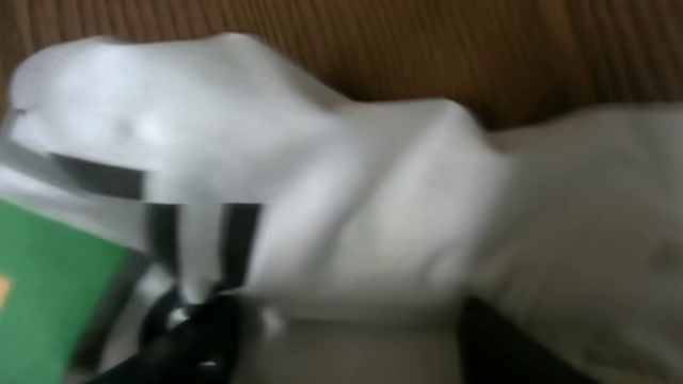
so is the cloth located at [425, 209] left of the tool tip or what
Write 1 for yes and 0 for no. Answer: 0
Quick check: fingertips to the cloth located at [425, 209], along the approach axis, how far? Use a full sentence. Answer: The forward distance from the fingertips along the gripper's axis to the cloth located at [425, 209] is 0.019 metres.
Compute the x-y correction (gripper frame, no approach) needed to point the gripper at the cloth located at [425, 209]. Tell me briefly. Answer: Go 0.025 metres to the right and 0.023 metres up.
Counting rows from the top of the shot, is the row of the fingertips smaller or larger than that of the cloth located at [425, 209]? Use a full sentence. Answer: The row number is larger for the fingertips.
